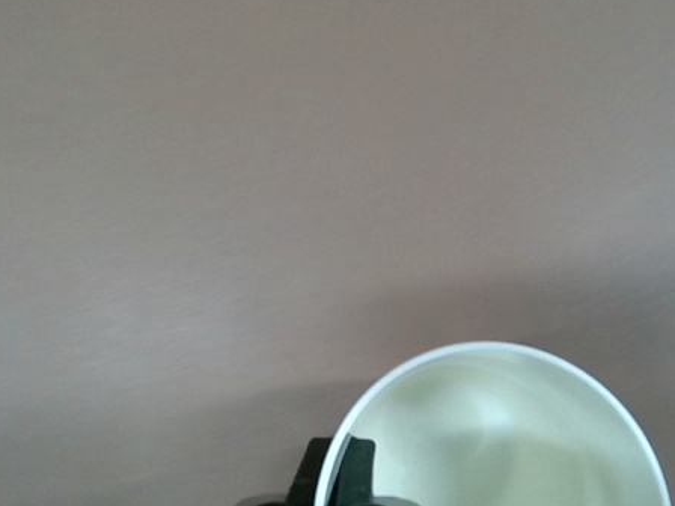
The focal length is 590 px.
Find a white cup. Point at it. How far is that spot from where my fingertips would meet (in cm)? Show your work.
Where the fingertips would meet: at (337, 495), depth ≈ 16.4 cm
White cup: at (487, 429), depth ≈ 19.1 cm
Ahead = object depth - fingertip depth = 19.1 - 16.4 = 2.7 cm
Right of the fingertips ≈ 4.8 cm
Down from the fingertips ≈ -1.1 cm
Straight-line distance = sqrt(ahead^2 + right^2 + down^2) = sqrt(2.7^2 + 4.8^2 + (-1.1)^2) = 5.6 cm
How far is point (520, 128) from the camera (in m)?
0.23
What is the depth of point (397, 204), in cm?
22.8
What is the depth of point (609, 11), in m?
0.23
